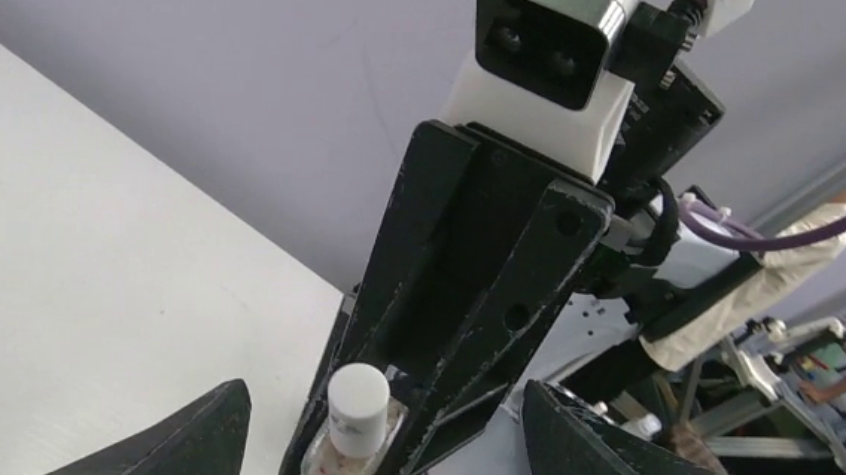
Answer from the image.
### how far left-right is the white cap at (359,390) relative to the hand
6 millimeters left

